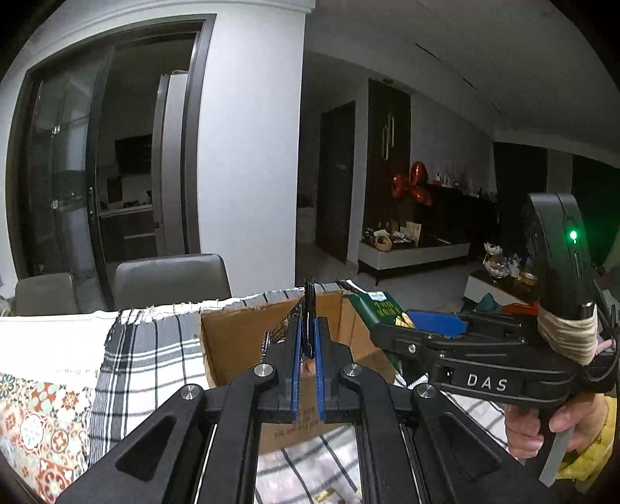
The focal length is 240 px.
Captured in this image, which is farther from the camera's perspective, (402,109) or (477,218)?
(477,218)

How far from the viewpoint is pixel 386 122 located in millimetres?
2230

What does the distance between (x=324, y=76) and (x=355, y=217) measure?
1.986 meters

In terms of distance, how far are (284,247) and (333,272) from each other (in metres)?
1.347

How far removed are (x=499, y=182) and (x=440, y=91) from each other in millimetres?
2216

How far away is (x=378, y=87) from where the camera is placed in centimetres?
208.6

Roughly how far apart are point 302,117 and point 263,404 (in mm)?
3838

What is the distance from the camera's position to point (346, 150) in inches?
106.62

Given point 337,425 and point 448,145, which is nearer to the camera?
point 337,425

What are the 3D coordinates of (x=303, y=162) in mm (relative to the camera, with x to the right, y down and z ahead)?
(-62, -1565, 3449)

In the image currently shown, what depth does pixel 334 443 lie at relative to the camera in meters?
0.258

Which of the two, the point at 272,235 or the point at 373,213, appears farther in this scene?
the point at 373,213

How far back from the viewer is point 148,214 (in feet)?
8.589

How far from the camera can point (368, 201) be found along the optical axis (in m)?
2.524

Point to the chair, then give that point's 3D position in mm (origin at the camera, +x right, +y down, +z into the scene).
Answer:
(171,279), at (-398, 47, 615)

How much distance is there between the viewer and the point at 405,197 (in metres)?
2.599

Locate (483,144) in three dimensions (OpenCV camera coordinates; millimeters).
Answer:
(3164, -2149, 3000)

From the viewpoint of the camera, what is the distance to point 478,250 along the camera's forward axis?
3312 mm
